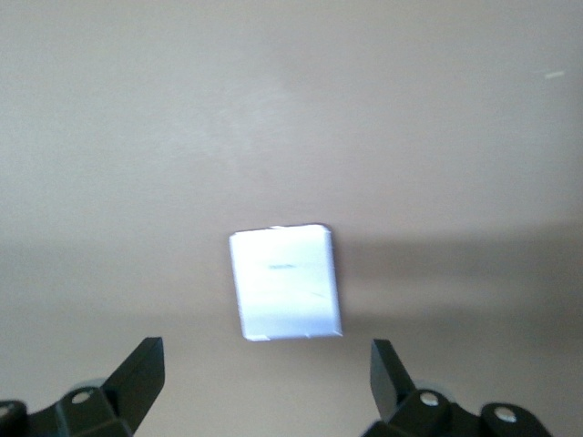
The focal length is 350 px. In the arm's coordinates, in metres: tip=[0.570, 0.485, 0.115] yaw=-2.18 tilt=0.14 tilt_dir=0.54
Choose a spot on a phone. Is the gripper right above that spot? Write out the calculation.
Phone: pixel (285, 281)
Where the gripper would land: (296, 288)
Offset right in the image ≈ -0.008 m
Offset up in the image ≈ 0.005 m
Image right, in the arm's axes = (cos(yaw), sin(yaw)) = (cos(-2.18), sin(-2.18)) = (-0.572, -0.820)
Image up, in the arm's axes = (-sin(yaw), cos(yaw)) = (0.820, -0.572)
Move = offset right × image right + offset up × image up = -0.008 × (-0.572, -0.820) + 0.005 × (0.820, -0.572) = (0.009, 0.004) m
Goal = tip + move = (0.570, 0.485) + (0.009, 0.004) = (0.579, 0.489) m
Length of the move = √(0.009² + 0.004²) = 0.010 m
Lined up (within 0.02 m)? 0.010 < 0.02, so yes
